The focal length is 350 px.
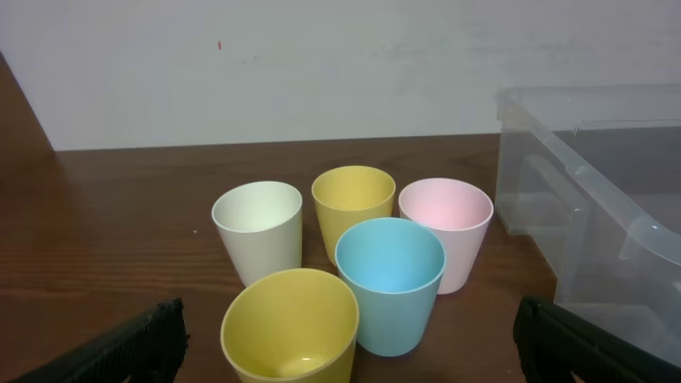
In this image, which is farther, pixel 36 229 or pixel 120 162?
pixel 120 162

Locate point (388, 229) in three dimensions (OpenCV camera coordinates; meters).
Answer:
(0.036, 0.028, 0.267)

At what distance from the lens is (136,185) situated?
492mm

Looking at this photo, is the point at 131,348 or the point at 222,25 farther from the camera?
the point at 222,25

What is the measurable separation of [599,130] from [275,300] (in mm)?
391

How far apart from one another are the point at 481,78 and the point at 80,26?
0.608 m

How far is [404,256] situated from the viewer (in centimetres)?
27.3

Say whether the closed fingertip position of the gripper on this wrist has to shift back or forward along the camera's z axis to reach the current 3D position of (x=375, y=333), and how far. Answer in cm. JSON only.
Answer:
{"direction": "forward", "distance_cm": 14.3}

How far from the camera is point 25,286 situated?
0.333 metres

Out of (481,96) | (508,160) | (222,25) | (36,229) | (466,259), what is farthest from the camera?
(481,96)

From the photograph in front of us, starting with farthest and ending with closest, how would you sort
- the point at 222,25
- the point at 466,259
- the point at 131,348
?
the point at 222,25 → the point at 466,259 → the point at 131,348

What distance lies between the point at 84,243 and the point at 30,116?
0.346 meters

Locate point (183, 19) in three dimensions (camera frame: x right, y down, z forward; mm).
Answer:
(-230, -250, 495)

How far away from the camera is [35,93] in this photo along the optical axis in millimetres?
557

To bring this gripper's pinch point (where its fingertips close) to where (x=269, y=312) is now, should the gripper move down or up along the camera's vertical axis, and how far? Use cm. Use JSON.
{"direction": "down", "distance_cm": 4.3}

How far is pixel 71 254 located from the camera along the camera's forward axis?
0.370 meters

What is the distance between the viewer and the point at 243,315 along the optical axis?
208 mm

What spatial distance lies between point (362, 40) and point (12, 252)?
19.95 inches

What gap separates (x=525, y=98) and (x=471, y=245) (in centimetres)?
19.1

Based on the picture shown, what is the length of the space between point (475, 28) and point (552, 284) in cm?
37.7

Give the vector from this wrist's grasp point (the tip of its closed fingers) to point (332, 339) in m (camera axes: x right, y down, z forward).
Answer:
(-0.006, 0.067, 0.139)

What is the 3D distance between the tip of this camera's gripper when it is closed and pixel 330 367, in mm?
95

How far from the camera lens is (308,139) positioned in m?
0.597

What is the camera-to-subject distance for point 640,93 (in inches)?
14.14

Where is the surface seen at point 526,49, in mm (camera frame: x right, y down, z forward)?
(278, -217, 519)

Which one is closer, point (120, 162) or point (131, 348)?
point (131, 348)

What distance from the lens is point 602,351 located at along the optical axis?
0.199ft
